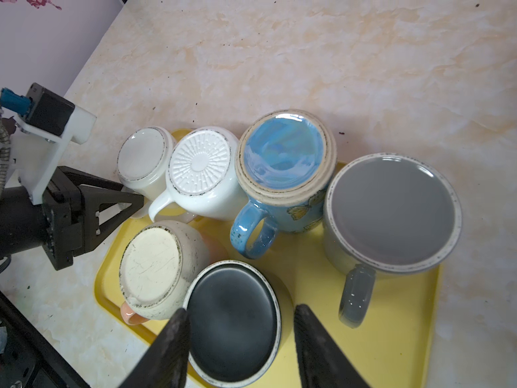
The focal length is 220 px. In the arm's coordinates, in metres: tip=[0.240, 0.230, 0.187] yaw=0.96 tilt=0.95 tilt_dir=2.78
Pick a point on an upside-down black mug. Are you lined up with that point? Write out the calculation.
Upside-down black mug: at (231, 329)
Where the gripper would land if it went straight down: (272, 311)
Gap right in the picture ≈ -0.034 m
Gap up in the picture ≈ -0.011 m
Picture right, in the arm's axes = (cos(yaw), sin(yaw)) = (cos(0.96), sin(0.96)) = (0.574, 0.819)
Picture up, in the arm's axes = (-sin(yaw), cos(yaw)) = (-0.819, 0.574)
Move = gap right * picture right + gap up * picture up = -0.034 * (0.574, 0.819) + (-0.011) * (-0.819, 0.574) = (-0.011, -0.034) m
New position = tip + move = (0.240, 0.230) + (-0.011, -0.034) = (0.229, 0.196) m
Length of the move = sqrt((-0.011)^2 + (-0.034)^2) = 0.036 m
Lined up (within 0.02 m)? 0.036 >= 0.02, so no
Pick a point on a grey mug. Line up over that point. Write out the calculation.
Grey mug: at (390, 211)
Where the gripper would land if it went straight down: (272, 311)
Gap right in the picture ≈ 0.084 m
Gap up in the picture ≈ 0.055 m
Picture right, in the arm's axes = (cos(yaw), sin(yaw)) = (cos(0.96), sin(0.96)) = (0.574, 0.819)
Picture up, in the arm's axes = (-sin(yaw), cos(yaw)) = (-0.819, 0.574)
Move = gap right * picture right + gap up * picture up = 0.084 * (0.574, 0.819) + 0.055 * (-0.819, 0.574) = (0.003, 0.100) m
New position = tip + move = (0.240, 0.230) + (0.003, 0.100) = (0.243, 0.330) m
Length of the move = sqrt(0.003^2 + 0.100^2) = 0.100 m
Lined up before the move (within 0.02 m)? 0.100 >= 0.02, so no
